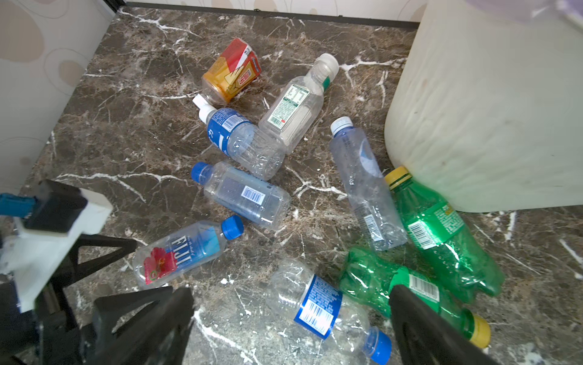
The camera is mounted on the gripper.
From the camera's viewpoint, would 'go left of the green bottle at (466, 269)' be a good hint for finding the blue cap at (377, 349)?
Yes
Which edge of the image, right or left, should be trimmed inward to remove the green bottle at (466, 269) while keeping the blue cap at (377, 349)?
Right
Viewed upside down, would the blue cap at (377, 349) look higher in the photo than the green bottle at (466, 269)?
Yes
